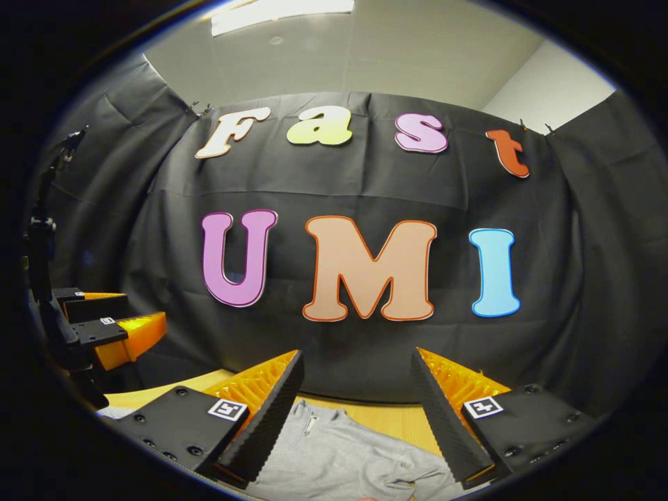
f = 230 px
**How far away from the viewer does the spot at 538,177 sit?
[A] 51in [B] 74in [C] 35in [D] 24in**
D

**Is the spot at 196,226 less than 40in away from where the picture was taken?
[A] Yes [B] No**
A

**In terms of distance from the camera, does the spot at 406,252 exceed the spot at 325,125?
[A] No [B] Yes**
A

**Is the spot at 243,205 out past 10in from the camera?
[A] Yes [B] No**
A

